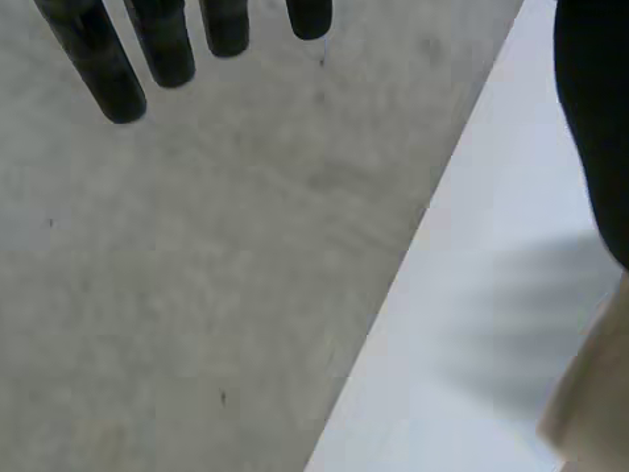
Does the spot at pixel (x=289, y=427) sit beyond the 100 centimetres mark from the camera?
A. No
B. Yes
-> A. No
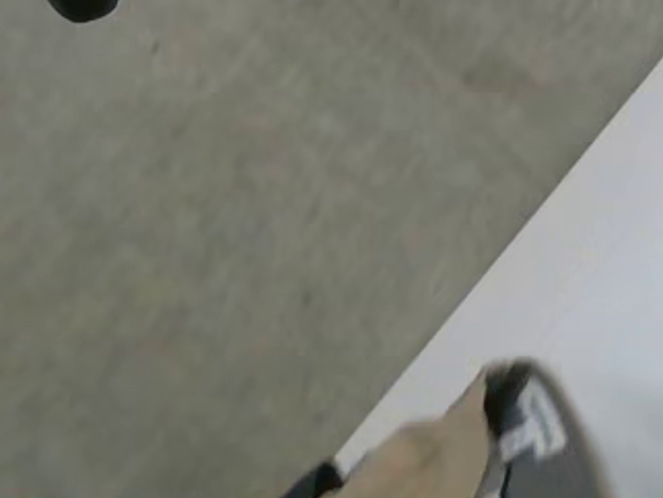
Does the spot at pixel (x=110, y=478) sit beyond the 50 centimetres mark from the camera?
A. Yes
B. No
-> A. Yes
